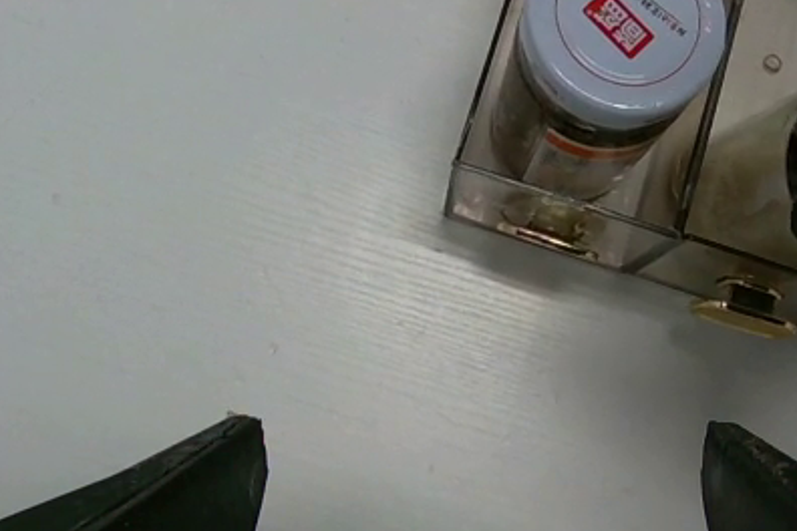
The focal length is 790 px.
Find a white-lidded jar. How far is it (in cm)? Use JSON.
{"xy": [620, 29], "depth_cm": 23.1}
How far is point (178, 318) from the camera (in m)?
0.30
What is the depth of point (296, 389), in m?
0.30
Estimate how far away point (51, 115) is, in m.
0.30
